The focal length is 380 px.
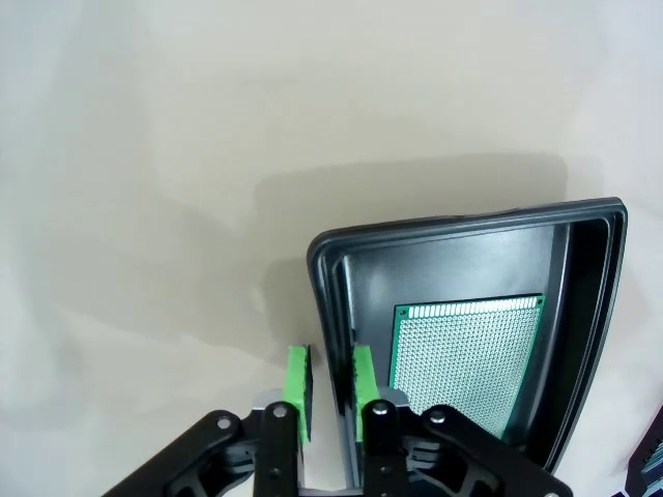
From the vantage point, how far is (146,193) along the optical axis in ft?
0.448

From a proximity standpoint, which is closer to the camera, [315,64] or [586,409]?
[315,64]

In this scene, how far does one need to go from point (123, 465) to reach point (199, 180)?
7.61 inches

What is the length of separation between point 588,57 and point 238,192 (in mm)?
174

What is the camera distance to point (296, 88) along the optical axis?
0.424ft

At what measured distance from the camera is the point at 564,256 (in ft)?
0.536

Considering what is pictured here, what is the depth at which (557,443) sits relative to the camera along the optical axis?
7.06 inches

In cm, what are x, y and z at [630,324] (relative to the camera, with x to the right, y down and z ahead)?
(20.1, 4.8, 19.1)

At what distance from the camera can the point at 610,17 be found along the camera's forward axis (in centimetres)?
12.3

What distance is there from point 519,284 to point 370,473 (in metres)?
0.130

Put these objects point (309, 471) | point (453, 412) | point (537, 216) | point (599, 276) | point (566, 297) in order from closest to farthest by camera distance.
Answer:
1. point (453, 412)
2. point (537, 216)
3. point (599, 276)
4. point (566, 297)
5. point (309, 471)

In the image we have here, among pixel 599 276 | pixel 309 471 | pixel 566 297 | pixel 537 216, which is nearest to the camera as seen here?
pixel 537 216

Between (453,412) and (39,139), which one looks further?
(39,139)

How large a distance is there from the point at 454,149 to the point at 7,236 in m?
0.211

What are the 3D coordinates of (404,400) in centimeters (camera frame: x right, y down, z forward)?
(2.3, 4.7, 11.2)

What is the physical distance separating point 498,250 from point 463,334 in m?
0.045

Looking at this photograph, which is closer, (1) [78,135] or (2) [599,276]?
(1) [78,135]

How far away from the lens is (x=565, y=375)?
17.2 centimetres

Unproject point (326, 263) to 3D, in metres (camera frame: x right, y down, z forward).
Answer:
(-0.001, 0.003, 0.119)

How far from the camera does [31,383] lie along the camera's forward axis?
0.534 feet

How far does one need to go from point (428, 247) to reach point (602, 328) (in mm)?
100

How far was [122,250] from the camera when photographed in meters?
0.143

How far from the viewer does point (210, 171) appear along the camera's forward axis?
0.137 metres
